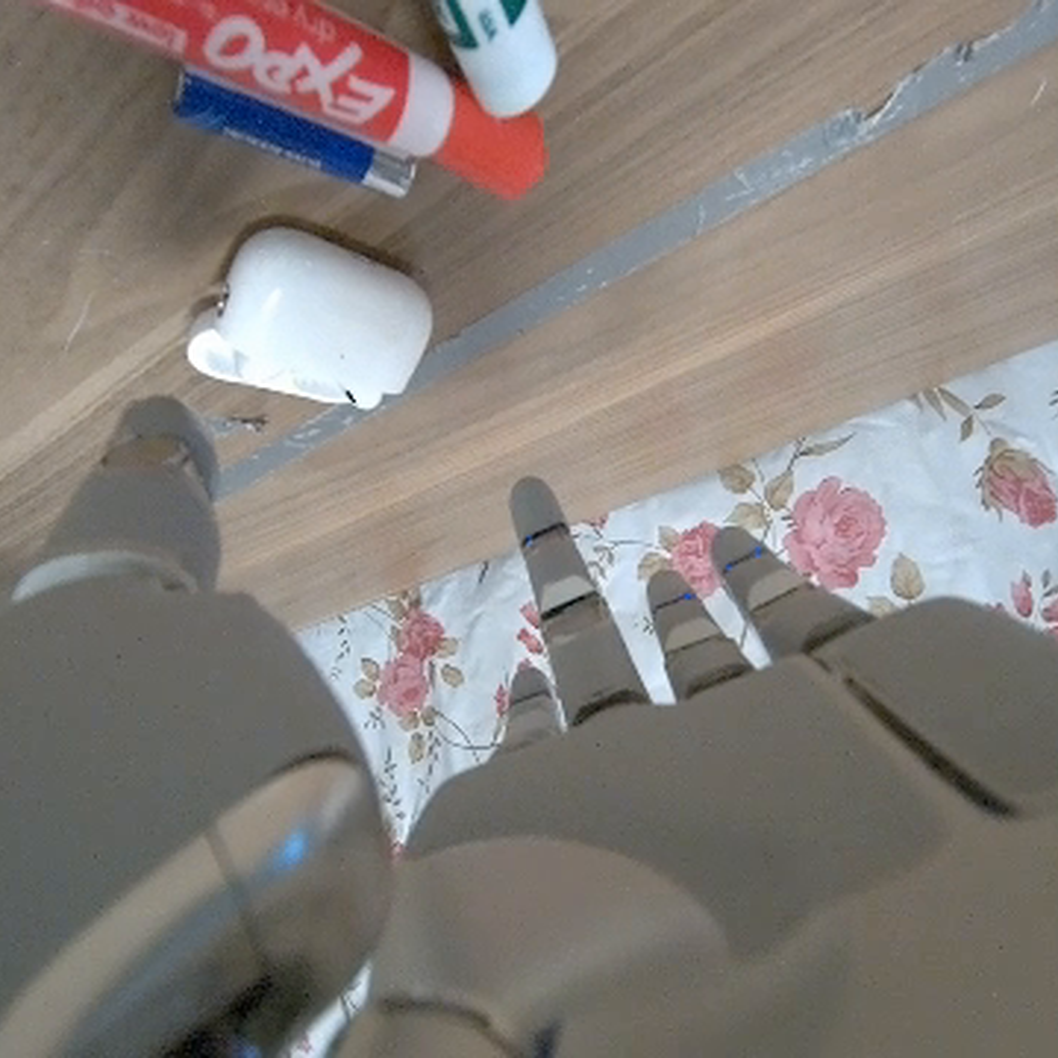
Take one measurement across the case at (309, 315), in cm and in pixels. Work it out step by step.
True span ≈ 5.7 cm
Opposite edges: (219, 293), (427, 345)
Span in the image = √((427 - 219)² + (345 - 293)²) = 214 px
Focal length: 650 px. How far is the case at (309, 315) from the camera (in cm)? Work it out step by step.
Depth = focal length · true span / span in the image = 650 · 5.7 / 214 = 17.3 cm
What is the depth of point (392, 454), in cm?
31.2
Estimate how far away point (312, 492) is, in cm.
33.0
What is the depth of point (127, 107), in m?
0.133
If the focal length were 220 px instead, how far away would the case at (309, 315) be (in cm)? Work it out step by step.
Depth = focal length · true span / span in the image = 220 · 5.7 / 214 = 5.9 cm
